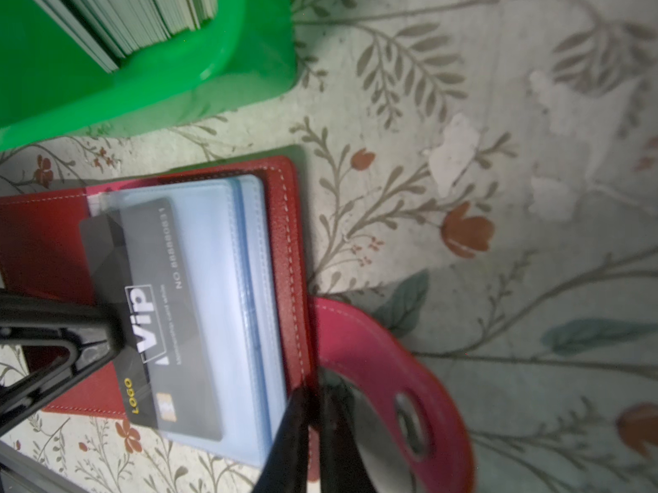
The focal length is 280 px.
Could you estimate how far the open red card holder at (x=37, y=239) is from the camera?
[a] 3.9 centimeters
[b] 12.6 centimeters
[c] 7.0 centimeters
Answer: b
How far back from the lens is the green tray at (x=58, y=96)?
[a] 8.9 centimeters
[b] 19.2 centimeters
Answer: a
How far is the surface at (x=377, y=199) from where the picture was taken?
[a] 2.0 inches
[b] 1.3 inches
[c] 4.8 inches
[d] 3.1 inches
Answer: d
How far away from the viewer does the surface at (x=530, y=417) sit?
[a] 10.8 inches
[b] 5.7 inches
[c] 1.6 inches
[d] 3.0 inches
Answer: d
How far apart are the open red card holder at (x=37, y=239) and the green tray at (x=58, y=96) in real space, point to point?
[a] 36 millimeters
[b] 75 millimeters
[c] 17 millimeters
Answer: b
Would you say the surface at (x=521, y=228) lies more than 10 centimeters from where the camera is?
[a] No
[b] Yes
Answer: a
